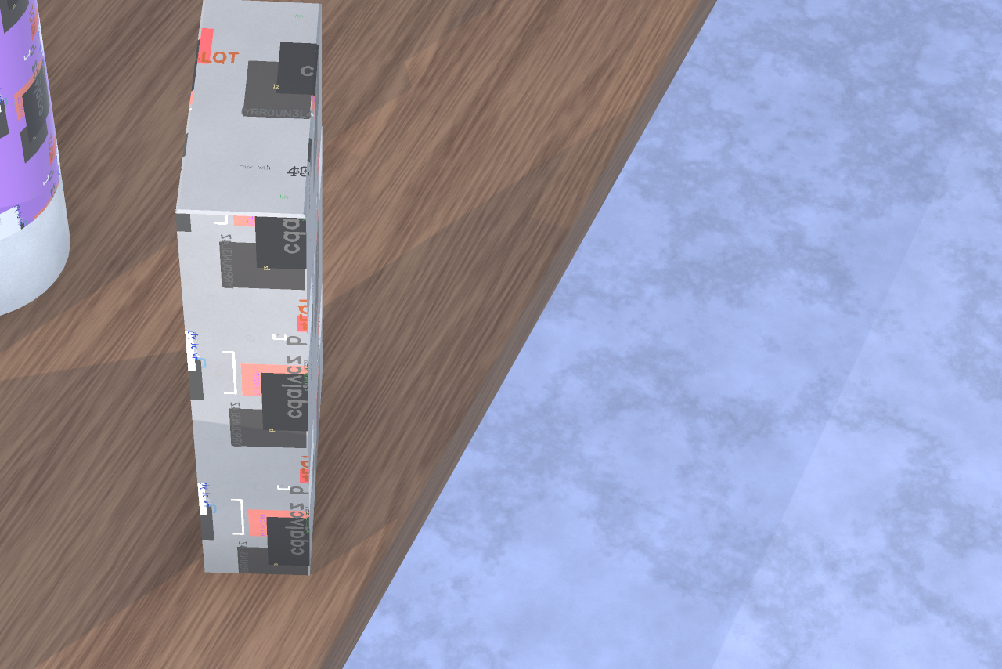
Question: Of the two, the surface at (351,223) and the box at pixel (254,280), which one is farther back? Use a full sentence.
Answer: Between the box at pixel (254,280) and the surface at (351,223), the one that lies farther from the camera is the surface at (351,223).

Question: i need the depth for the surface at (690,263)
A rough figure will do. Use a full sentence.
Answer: As far as I can tell, the surface at (690,263) is 208 centimetres from the camera.

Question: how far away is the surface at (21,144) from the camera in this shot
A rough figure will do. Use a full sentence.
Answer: The distance between the camera and the surface at (21,144) comes out to 72 centimetres.

